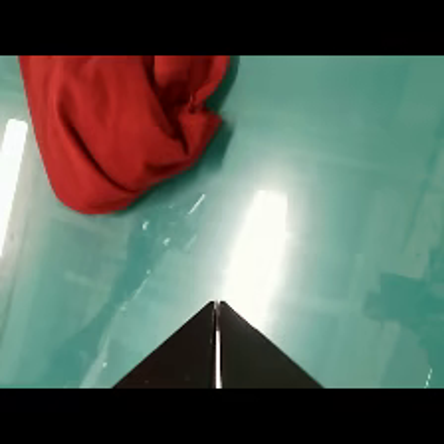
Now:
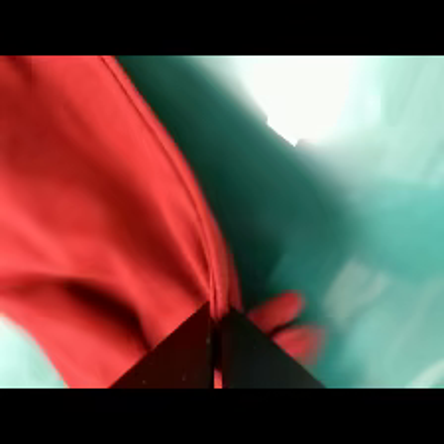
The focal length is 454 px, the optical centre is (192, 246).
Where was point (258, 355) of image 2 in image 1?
on the gripper
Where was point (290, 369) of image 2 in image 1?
on the gripper
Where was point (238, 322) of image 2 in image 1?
on the gripper
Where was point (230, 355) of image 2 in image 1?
on the gripper
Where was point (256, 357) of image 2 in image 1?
on the gripper
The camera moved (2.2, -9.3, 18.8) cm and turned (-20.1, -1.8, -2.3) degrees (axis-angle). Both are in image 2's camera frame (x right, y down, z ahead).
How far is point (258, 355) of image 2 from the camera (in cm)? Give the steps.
Same point in image 1: it moves with the camera, so can't triangulate
Depth ≈ 11.9 cm
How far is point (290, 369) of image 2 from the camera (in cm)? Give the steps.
Same point in image 1: it moves with the camera, so can't triangulate
Depth ≈ 11.1 cm
